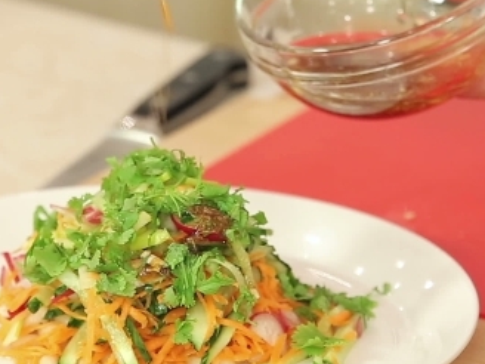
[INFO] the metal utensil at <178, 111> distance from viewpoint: 36.4 in
